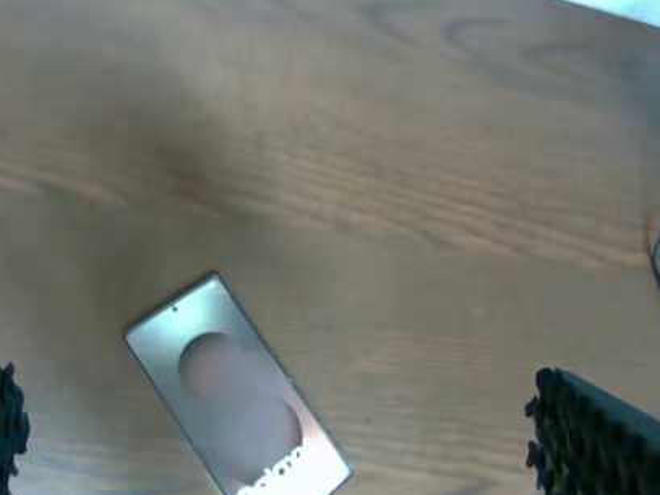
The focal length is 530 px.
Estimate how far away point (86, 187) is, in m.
0.382
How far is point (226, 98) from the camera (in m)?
0.449
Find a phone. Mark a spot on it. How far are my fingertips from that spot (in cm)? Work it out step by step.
Where the fingertips would meet: pixel (282, 398), depth: about 9.5 cm
Phone: pixel (263, 445), depth: about 34.1 cm
Forward = object depth - fingertip depth = 34.1 - 9.5 = 24.6 cm
Right of the fingertips: about -1.5 cm
Down from the fingertips: about 11.8 cm
Straight-line distance = sqrt(forward^2 + right^2 + down^2) = sqrt(24.6^2 + (-1.5)^2 + 11.8^2) = 27.3 cm
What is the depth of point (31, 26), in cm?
42.2
